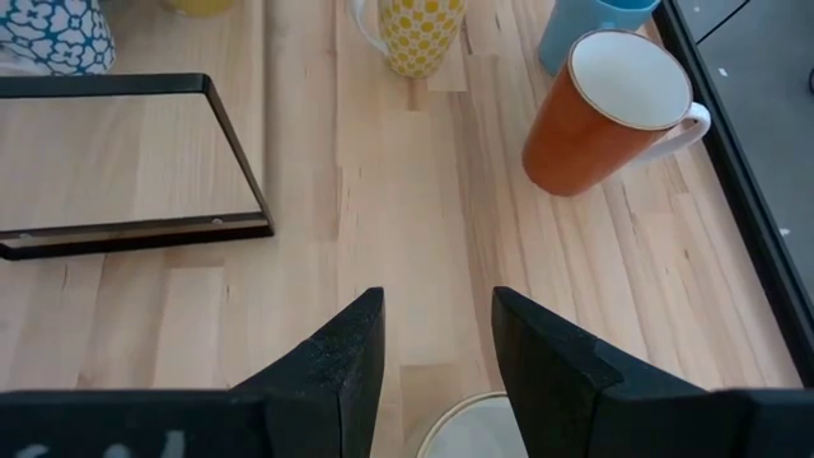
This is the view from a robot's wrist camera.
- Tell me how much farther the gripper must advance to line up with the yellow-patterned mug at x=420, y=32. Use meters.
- around 0.301 meters
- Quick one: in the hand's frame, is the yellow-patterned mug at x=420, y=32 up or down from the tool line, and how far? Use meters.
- up by 0.091 meters
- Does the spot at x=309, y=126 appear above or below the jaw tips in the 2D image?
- above
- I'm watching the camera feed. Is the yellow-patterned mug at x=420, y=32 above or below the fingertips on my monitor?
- above
